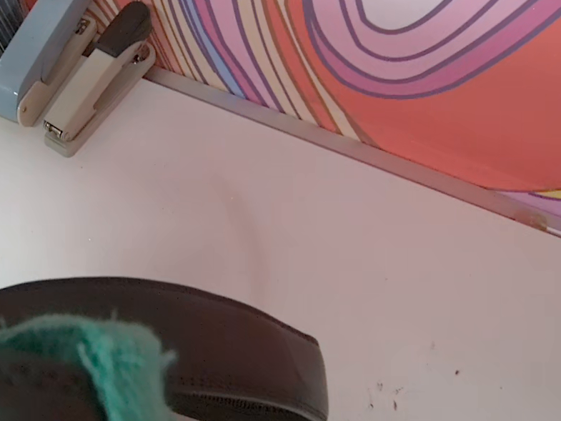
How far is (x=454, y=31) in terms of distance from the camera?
0.42 m

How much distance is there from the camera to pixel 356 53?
456mm

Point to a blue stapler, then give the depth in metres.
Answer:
(37,62), 0.392 metres

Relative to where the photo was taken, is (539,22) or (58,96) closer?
(539,22)

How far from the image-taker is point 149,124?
0.45 m

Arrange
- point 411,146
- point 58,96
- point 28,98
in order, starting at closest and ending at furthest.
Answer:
point 28,98 < point 58,96 < point 411,146

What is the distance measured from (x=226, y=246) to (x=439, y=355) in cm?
17.4

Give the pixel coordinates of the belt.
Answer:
(244, 355)

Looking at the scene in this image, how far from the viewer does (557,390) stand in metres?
0.43

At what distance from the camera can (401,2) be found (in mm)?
414

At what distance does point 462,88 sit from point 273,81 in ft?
0.52

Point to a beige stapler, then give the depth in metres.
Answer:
[91, 96], 0.407 metres

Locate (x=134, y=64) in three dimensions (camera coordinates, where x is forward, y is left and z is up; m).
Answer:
(0.453, 0.144, 0.136)

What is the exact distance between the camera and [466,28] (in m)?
0.42

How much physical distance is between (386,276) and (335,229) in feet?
0.17

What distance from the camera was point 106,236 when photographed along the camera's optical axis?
38.5cm

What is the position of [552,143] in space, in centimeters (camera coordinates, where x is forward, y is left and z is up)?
(47.9, -20.9, 5.3)

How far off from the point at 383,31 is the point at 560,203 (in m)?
0.22

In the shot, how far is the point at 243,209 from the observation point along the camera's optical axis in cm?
43.1

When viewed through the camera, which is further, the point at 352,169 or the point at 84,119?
the point at 352,169
